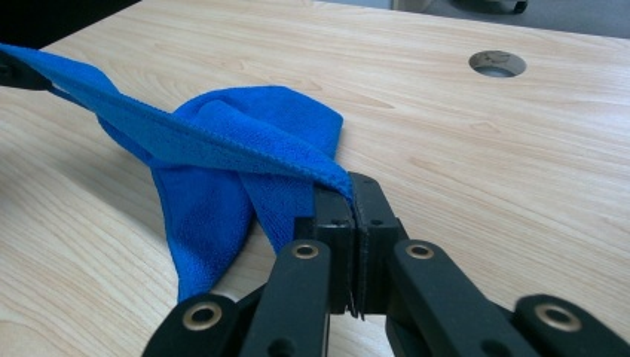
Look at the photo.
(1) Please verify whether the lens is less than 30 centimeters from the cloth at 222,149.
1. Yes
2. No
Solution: 1.
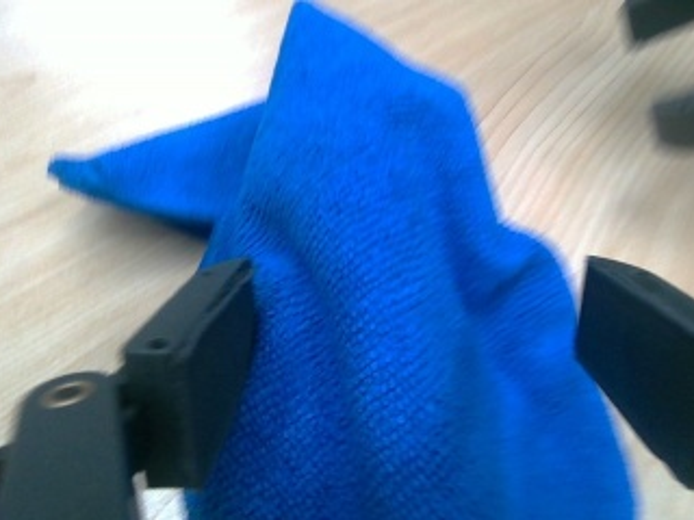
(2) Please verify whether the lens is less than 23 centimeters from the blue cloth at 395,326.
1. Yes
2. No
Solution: 1.
